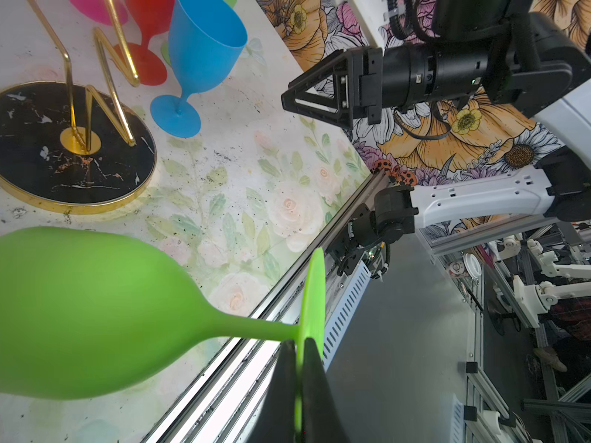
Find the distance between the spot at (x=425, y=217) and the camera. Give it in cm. 43.8 cm
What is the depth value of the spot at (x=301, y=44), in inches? 29.5 in
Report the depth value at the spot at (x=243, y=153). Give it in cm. 46.0 cm
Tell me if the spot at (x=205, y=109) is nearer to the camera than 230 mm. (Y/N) N
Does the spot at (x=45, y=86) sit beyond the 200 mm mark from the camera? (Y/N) Y
